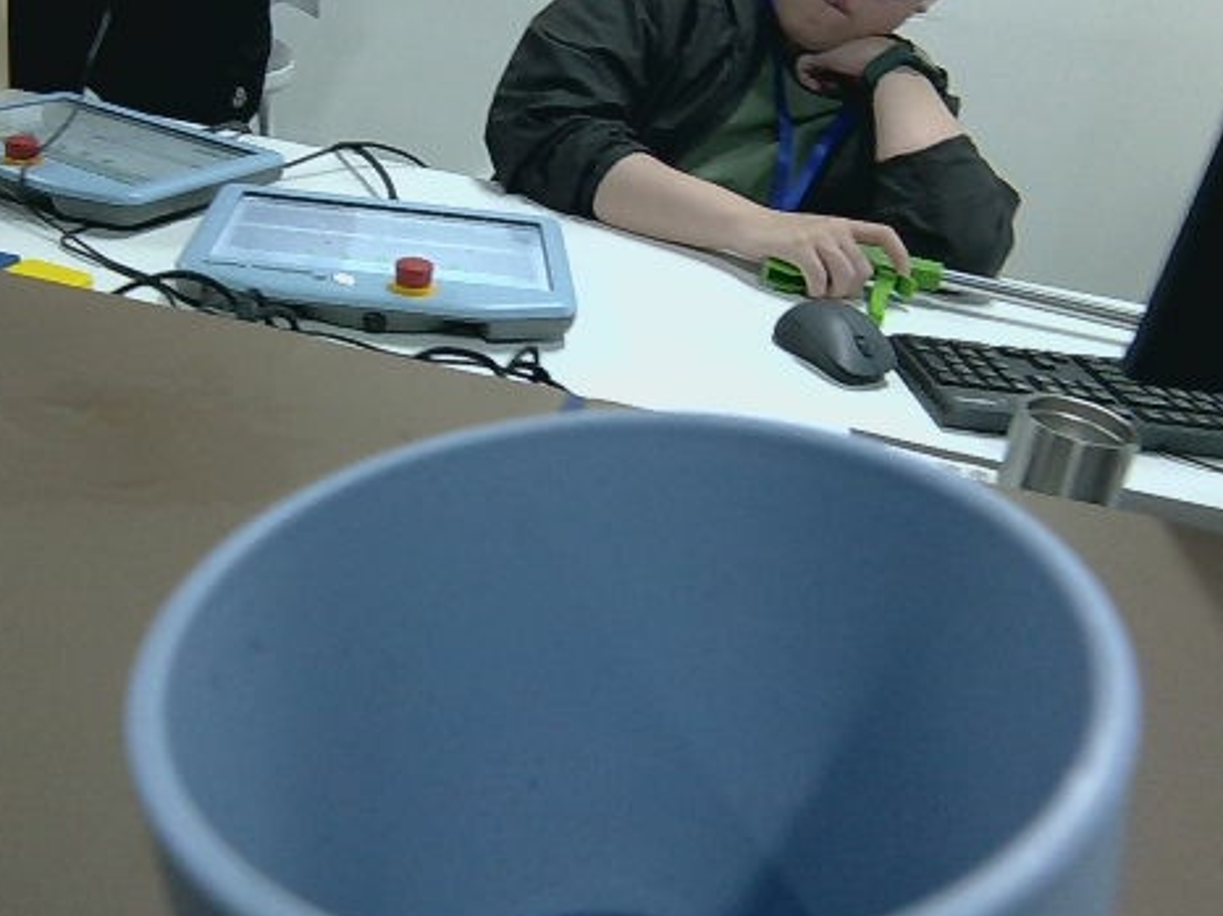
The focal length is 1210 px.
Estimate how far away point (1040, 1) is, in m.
2.260
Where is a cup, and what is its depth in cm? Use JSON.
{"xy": [620, 678], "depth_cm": 15.9}
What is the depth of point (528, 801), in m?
0.158
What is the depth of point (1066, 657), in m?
0.117
